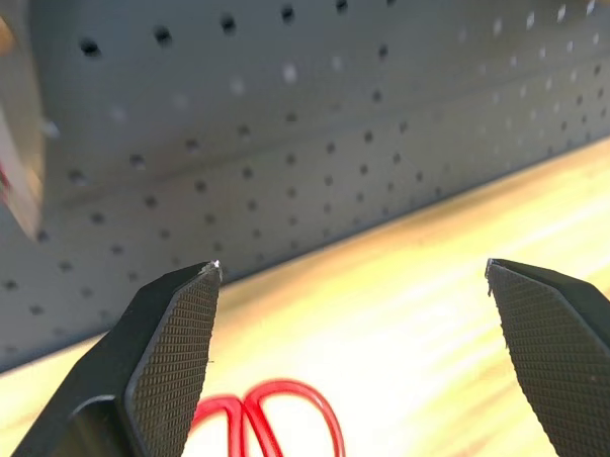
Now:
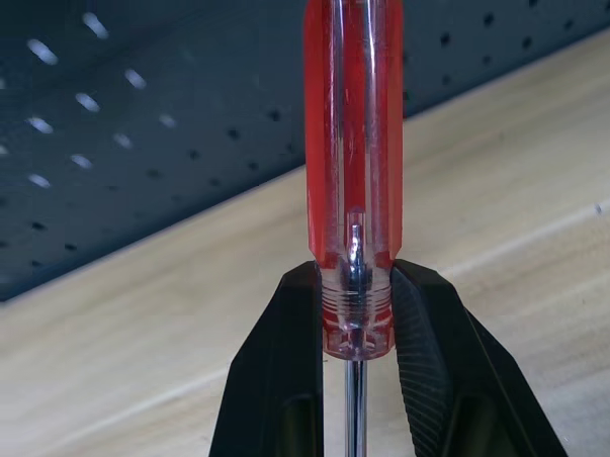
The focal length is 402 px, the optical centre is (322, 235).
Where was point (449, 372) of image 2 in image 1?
on the gripper
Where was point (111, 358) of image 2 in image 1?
out of view
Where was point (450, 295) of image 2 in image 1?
on the gripper
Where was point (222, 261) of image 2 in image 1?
out of view
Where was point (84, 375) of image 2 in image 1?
out of view
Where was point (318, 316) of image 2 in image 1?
on the gripper
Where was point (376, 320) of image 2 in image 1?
out of view
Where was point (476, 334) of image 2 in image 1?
on the gripper
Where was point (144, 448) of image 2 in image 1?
out of view
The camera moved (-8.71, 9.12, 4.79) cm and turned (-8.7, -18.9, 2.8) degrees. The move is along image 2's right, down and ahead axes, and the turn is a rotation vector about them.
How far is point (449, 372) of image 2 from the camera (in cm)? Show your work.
Match in image 1: it moves with the camera, so can't triangulate
Depth by eye ~ 6.2 cm
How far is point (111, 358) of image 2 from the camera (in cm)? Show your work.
Match in image 1: out of view, so can't triangulate
Depth by eye ~ 21.9 cm
